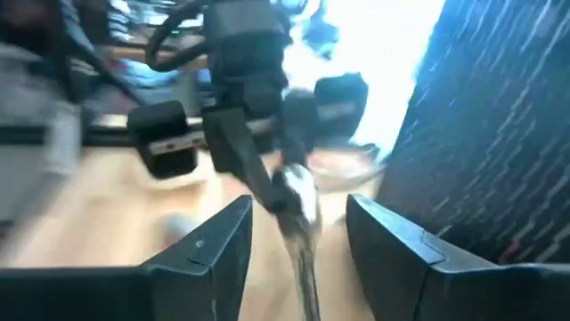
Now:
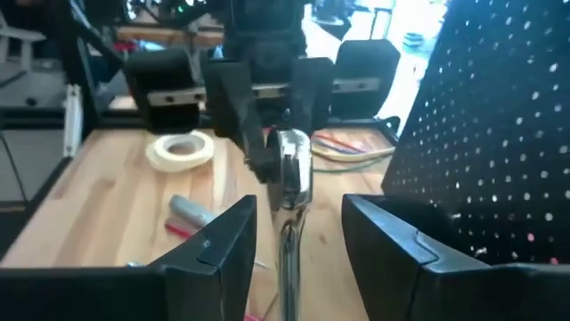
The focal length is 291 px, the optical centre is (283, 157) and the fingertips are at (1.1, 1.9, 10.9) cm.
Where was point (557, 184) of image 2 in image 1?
[536, 195]
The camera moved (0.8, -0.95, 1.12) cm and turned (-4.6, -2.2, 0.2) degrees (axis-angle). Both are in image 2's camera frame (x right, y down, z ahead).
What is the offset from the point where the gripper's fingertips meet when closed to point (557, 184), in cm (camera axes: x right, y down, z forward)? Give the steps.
Match in image 1: (536, 195)
Lens distortion: small, but the parallax is too slight for a reliable depth
Estimated depth ≈ 25.0 cm
Right of the camera ≈ 23.9 cm
Down from the camera ≈ 2.3 cm
From the fingertips = (right, down, depth) - fingertips = (23.9, 2.3, 25.0) - (1.1, 1.9, 10.9) = (22.8, 0.4, 14.1) cm
Between the fingers? no
